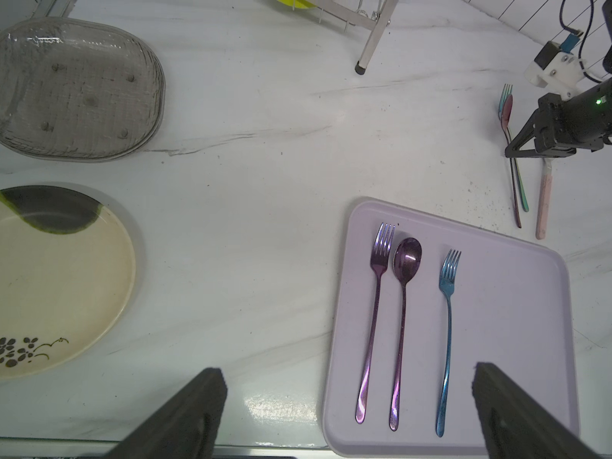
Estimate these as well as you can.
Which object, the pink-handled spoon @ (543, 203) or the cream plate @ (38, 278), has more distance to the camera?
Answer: the pink-handled spoon
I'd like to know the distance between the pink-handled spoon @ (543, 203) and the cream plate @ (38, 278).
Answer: 26.0 in
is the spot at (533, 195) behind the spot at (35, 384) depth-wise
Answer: yes
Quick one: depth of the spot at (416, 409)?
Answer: 11.7 in
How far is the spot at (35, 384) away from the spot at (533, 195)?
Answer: 26.0 in
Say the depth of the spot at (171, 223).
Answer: 11.3 in
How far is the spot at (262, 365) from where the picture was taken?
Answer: 10.9 in
